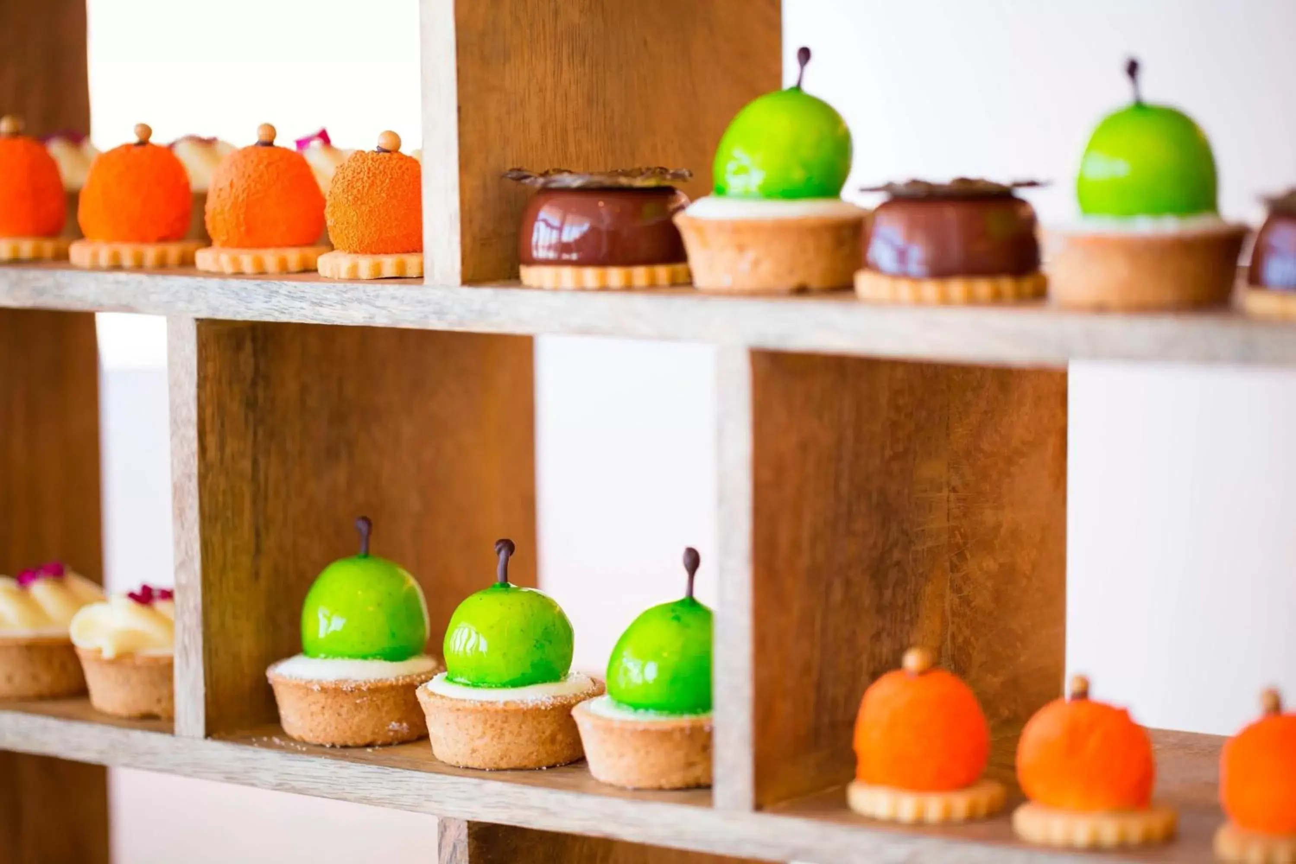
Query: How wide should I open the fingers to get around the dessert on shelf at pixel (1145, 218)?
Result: The real width of the dessert on shelf at pixel (1145, 218) is roughly 5.4cm.
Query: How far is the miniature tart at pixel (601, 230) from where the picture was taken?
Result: The miniature tart at pixel (601, 230) appears at a camera distance of 87.9cm.
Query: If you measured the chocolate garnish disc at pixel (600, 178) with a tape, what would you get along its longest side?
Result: The estimated length of the chocolate garnish disc at pixel (600, 178) is 5.8cm.
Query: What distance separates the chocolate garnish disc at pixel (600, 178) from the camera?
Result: Looking through the camera, the chocolate garnish disc at pixel (600, 178) is about 88.2cm away.
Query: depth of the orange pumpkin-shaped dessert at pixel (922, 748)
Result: The orange pumpkin-shaped dessert at pixel (922, 748) has a depth from the camera of 83.4cm.
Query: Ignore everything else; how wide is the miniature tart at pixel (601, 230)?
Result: The miniature tart at pixel (601, 230) measures 4.9cm across.
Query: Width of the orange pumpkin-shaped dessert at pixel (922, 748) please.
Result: For the orange pumpkin-shaped dessert at pixel (922, 748), the width is 5.0cm.
